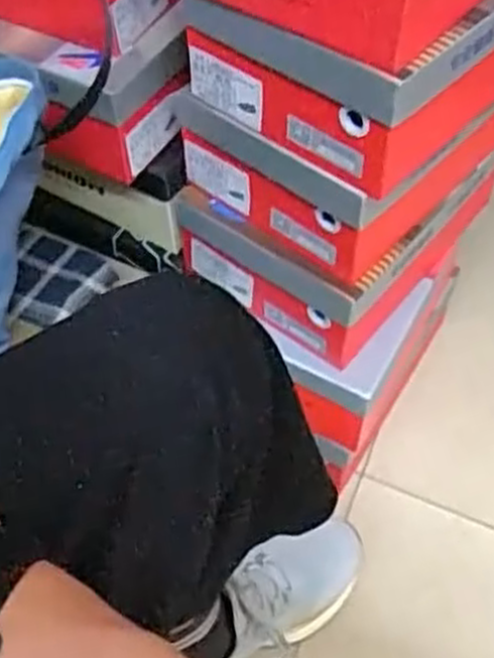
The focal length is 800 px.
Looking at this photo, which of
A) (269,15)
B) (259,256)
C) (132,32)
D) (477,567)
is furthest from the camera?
(477,567)

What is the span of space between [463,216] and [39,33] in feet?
1.511

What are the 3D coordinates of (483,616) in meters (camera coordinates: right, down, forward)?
(0.246, 0.295, 0.895)

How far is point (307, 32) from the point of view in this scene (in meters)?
0.532

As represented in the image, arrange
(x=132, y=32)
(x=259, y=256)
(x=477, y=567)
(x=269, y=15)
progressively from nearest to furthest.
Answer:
(x=269, y=15), (x=132, y=32), (x=259, y=256), (x=477, y=567)

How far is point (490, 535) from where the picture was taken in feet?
2.987

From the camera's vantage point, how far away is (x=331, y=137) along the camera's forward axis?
583 millimetres

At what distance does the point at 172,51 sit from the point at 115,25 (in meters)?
0.063

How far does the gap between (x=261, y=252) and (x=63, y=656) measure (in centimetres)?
49.5

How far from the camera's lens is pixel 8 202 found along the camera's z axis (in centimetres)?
61.6

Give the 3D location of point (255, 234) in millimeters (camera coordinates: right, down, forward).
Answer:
(7, -90, 737)

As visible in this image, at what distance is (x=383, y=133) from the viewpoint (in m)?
0.550

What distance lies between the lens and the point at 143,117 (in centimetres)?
70.8

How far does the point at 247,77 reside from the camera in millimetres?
612

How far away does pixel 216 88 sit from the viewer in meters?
0.644

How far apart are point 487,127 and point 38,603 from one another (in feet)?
1.901

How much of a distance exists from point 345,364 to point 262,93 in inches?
11.07

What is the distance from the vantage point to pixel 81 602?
30.9 centimetres

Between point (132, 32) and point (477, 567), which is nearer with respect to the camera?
point (132, 32)

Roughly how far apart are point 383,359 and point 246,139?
0.260 m

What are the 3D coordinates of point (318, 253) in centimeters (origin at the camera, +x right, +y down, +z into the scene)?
(6.1, -6.7, 69.2)
